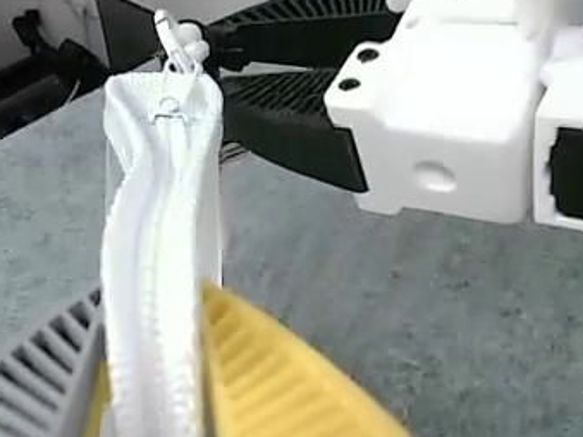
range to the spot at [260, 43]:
26.2 centimeters
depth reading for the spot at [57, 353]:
10.7 centimeters
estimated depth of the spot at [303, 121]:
22.2 centimeters
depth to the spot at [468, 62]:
20.2 centimeters
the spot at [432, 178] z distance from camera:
20.9 centimeters
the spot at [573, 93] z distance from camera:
18.5 centimeters
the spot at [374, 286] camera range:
47.9 centimeters
